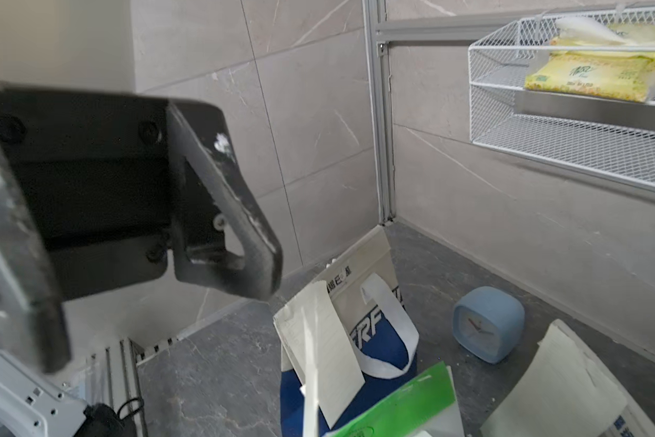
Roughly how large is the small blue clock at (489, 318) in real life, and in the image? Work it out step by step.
Physical size ≈ 11.1 cm
Edge pixels: (467, 350), (509, 293)
Size in pixels = √((509 - 467)² + (350 - 293)²) = 71 px
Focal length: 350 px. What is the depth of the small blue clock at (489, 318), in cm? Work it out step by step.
Depth = focal length · physical size / size in pixels = 350 · 11.1 / 71 = 54.7 cm
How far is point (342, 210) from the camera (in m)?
0.94
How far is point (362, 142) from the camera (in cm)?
89.2
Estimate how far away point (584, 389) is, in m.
0.26
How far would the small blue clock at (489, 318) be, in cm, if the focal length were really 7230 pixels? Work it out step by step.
Depth = focal length · physical size / size in pixels = 7230 · 11.1 / 71 = 1130.3 cm
